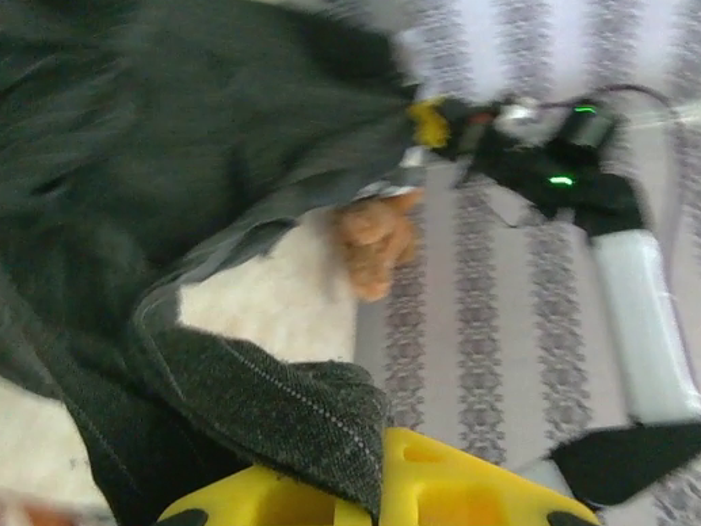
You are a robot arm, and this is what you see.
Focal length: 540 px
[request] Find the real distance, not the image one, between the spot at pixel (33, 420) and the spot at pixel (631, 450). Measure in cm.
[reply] 45.9 centimeters
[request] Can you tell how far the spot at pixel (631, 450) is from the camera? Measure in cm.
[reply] 44.7 centimeters
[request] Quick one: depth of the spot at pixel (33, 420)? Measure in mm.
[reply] 347 millimeters
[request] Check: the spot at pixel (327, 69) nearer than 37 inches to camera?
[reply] yes
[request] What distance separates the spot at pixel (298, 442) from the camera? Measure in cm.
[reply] 7.7 centimeters
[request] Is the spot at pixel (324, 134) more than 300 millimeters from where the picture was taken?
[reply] yes
